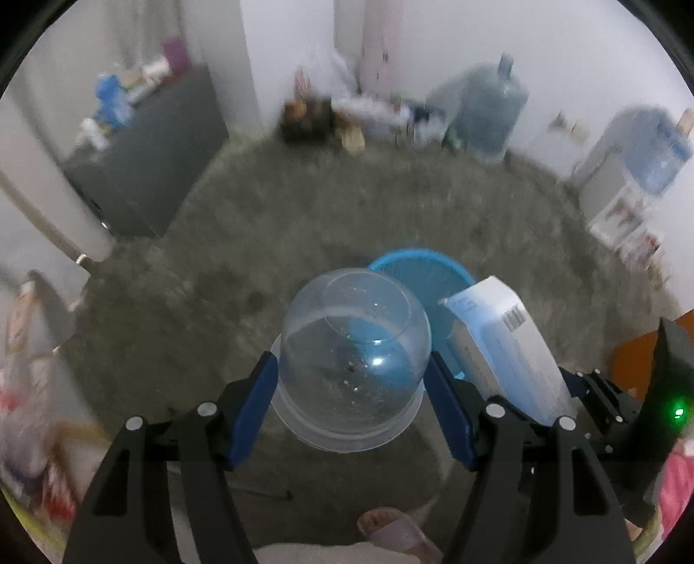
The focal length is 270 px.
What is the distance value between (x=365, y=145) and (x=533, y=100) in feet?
2.542

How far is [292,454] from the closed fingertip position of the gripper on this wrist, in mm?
493

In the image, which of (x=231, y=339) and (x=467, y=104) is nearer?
(x=231, y=339)

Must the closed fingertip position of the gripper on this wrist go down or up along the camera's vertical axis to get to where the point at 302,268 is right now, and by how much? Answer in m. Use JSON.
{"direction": "up", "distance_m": 0.084}

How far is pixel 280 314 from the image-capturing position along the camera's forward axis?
25.24 inches

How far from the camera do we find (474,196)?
77.9cm

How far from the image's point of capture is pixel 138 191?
588 millimetres

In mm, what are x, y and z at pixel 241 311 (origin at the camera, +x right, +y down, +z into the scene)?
(-265, 62, 643)

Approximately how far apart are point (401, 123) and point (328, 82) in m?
0.369

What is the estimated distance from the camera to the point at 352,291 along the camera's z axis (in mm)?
112

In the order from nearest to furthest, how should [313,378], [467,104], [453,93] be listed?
[313,378]
[467,104]
[453,93]

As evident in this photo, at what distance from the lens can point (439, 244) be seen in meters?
0.704

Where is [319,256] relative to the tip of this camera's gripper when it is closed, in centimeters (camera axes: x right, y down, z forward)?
(-7.1, -11.7, 57.1)

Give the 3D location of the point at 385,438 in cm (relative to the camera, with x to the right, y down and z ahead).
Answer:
(2.1, 8.0, 12.5)

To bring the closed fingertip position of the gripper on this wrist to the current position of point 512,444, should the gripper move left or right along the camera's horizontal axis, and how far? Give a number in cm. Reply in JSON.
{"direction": "right", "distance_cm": 4.7}

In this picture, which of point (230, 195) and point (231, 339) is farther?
point (230, 195)

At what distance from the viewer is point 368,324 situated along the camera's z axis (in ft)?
0.343

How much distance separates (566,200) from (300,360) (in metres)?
1.263

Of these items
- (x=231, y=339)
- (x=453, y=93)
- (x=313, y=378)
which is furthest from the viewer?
(x=453, y=93)

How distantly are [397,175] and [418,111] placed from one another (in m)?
0.347

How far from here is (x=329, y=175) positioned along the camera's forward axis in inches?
32.25

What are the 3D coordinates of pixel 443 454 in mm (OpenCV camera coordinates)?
(220, 379, 492)

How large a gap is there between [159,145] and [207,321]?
0.571 metres

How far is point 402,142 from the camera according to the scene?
881mm

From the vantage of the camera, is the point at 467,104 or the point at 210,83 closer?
the point at 210,83

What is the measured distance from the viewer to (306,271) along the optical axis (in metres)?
0.685

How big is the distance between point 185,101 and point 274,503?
115.9cm
